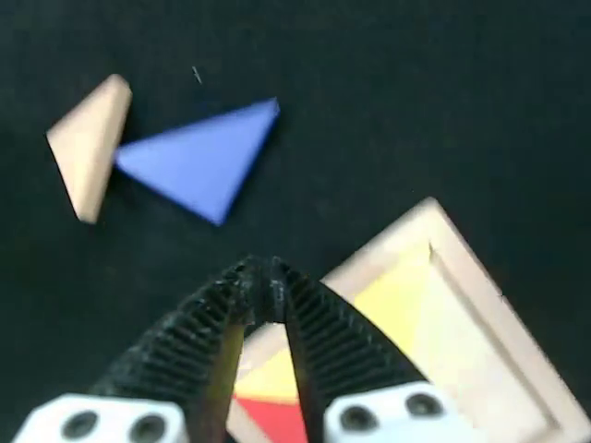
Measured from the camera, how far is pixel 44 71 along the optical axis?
6.35 inches

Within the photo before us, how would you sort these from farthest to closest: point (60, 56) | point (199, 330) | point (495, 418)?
point (495, 418)
point (60, 56)
point (199, 330)

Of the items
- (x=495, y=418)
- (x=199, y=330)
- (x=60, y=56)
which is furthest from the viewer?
(x=495, y=418)

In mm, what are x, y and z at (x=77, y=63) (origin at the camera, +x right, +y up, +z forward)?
(-82, 58, 161)

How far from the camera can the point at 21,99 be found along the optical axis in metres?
0.162

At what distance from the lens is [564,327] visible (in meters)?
0.182

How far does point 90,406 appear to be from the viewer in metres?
0.075

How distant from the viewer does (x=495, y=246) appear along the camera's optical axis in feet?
0.579

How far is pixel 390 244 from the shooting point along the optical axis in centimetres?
17.4

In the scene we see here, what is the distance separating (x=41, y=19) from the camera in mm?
159

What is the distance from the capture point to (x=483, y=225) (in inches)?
6.89

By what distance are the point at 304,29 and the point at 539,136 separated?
0.341 feet

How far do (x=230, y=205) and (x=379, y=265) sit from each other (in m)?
0.066

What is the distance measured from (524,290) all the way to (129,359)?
161 millimetres

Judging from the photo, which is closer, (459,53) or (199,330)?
(199,330)

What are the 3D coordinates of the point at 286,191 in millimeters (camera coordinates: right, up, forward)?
(-1, 10, 170)

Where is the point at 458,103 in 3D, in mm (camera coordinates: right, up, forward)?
(67, 45, 168)

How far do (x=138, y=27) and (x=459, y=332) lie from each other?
17.9cm

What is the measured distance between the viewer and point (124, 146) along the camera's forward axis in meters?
0.166

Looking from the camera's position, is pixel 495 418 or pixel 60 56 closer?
pixel 60 56

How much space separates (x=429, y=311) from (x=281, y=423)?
79 millimetres

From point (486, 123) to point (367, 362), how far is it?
12.3cm
